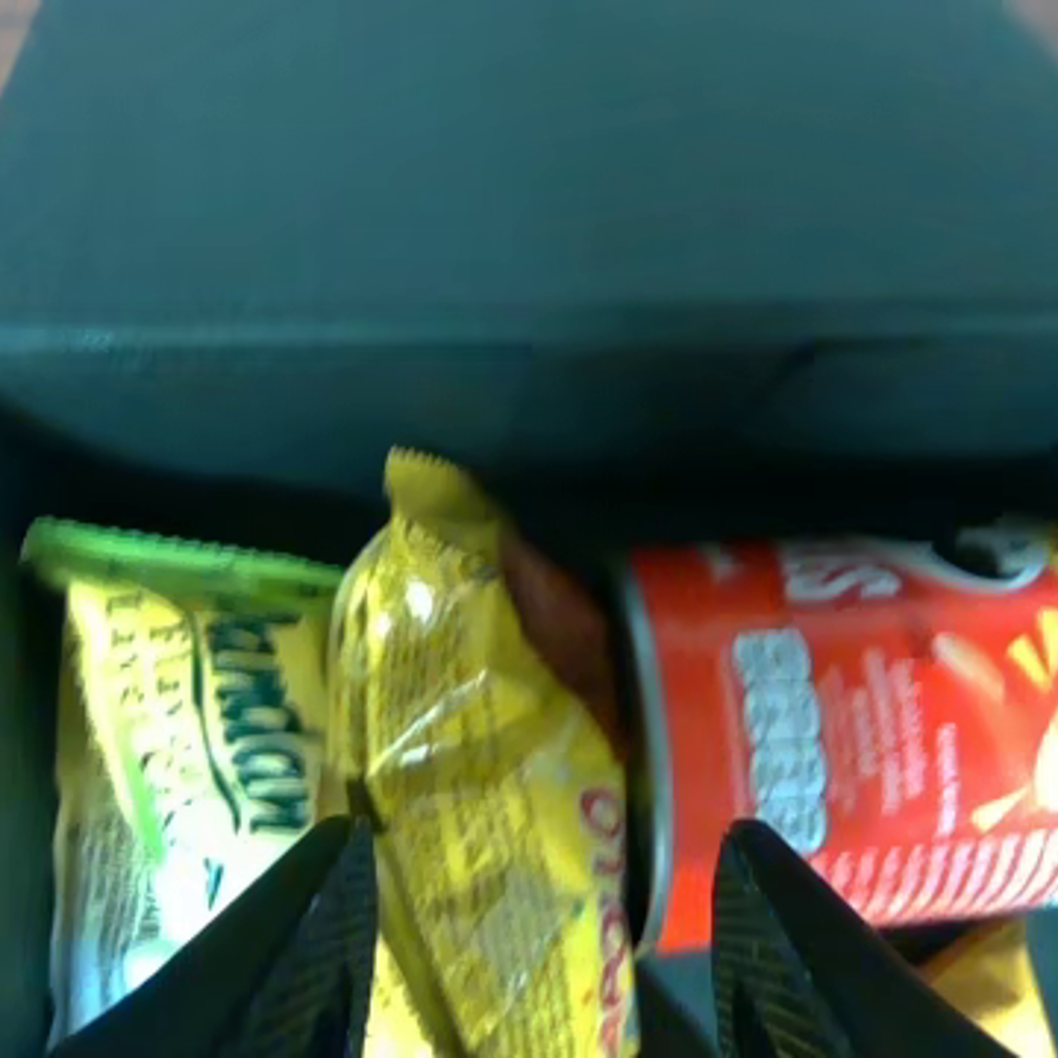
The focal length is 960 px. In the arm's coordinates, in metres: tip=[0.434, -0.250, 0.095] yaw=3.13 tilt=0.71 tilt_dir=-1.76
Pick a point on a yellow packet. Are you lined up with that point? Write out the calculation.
Yellow packet: pixel (468, 750)
Spot straight below the gripper: (492, 840)
Offset right in the picture: about -0.004 m
Offset up in the picture: about 0.012 m
Picture right, in the arm's axes = (cos(yaw), sin(yaw)) = (cos(3.13), sin(3.13)) = (-1.000, 0.012)
Picture up, in the arm's axes = (-sin(yaw), cos(yaw)) = (-0.012, -1.000)
Move = offset right * picture right + offset up * picture up = -0.004 * (-1.000, 0.012) + 0.012 * (-0.012, -1.000) = (0.004, -0.012) m
Goal = tip + move = (0.434, -0.250) + (0.004, -0.012) = (0.438, -0.262) m
Distance to move = sqrt(0.004^2 + (-0.012)^2) = 0.013 m
Lined up (within 0.02 m)? 0.013 < 0.02, so yes
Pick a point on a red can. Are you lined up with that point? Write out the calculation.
Red can: pixel (997, 706)
Spot straight below the gripper: (492, 840)
Offset right in the picture: about 0.071 m
Offset up in the picture: about 0.019 m
Picture right, in the arm's axes = (cos(yaw), sin(yaw)) = (cos(3.13), sin(3.13)) = (-1.000, 0.012)
Picture up, in the arm's axes = (-sin(yaw), cos(yaw)) = (-0.012, -1.000)
Move = offset right * picture right + offset up * picture up = 0.071 * (-1.000, 0.012) + 0.019 * (-0.012, -1.000) = (-0.071, -0.018) m
Goal = tip + move = (0.434, -0.250) + (-0.071, -0.018) = (0.363, -0.268) m
Distance to move = sqrt((-0.071)^2 + (-0.018)^2) = 0.073 m
Lined up (within 0.02 m)? 0.073 >= 0.02, so no
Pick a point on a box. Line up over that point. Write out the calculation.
Box: pixel (756, 265)
Spot straight below the gripper: (492, 840)
Offset right in the picture: about 0.036 m
Offset up in the picture: about 0.081 m
Picture right, in the arm's axes = (cos(yaw), sin(yaw)) = (cos(3.13), sin(3.13)) = (-1.000, 0.012)
Picture up, in the arm's axes = (-sin(yaw), cos(yaw)) = (-0.012, -1.000)
Move = offset right * picture right + offset up * picture up = 0.036 * (-1.000, 0.012) + 0.081 * (-0.012, -1.000) = (-0.037, -0.081) m
Goal = tip + move = (0.434, -0.250) + (-0.037, -0.081) = (0.397, -0.331) m
Distance to move = sqrt((-0.037)^2 + (-0.081)^2) = 0.089 m
Lined up before the move (within 0.02 m)? 0.089 >= 0.02, so no
